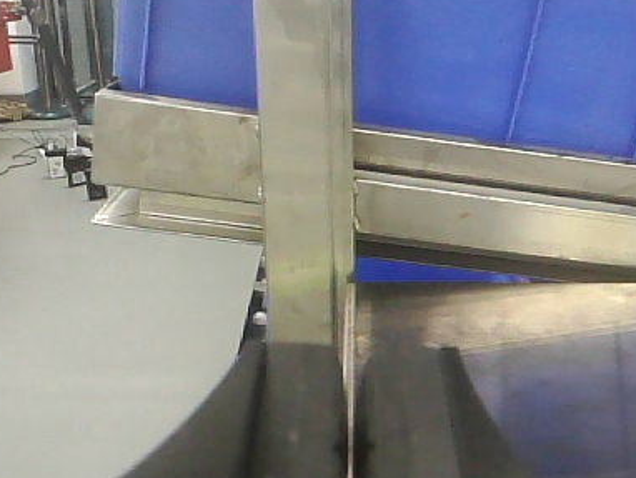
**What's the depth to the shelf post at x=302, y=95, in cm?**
Estimated at 54.4 centimeters.

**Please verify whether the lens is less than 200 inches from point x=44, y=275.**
yes

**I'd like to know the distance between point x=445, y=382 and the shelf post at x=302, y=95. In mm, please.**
Roughly 457 millimeters.

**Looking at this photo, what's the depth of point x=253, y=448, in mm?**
About 90 millimeters.

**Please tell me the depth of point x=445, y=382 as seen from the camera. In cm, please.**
Its depth is about 10.2 centimeters.

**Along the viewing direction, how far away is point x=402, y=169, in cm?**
Estimated at 60.9 centimeters.

